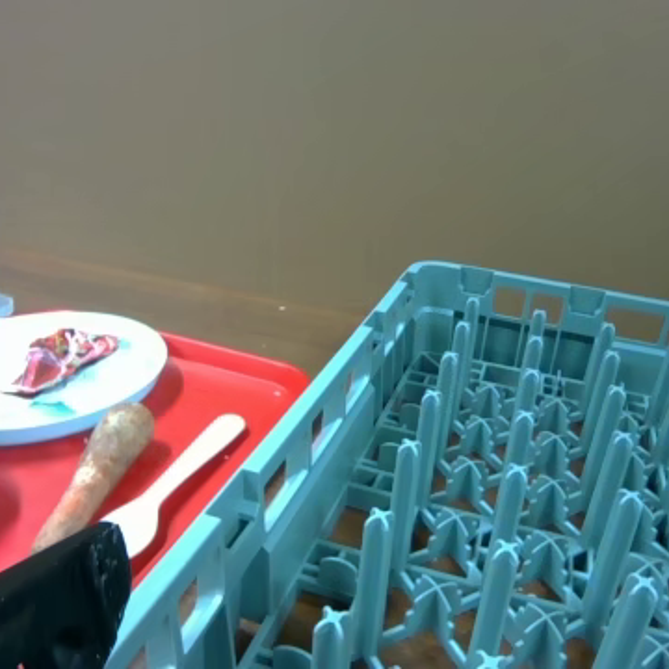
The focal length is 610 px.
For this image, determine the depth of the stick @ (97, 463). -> 0.35 metres.
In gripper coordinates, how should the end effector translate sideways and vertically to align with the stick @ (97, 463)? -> Left 0.19 metres, down 0.15 metres.
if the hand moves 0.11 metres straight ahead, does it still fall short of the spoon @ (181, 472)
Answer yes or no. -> Yes.
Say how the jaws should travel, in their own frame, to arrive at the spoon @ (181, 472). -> Left 0.15 metres, down 0.17 metres, forward 0.23 metres.
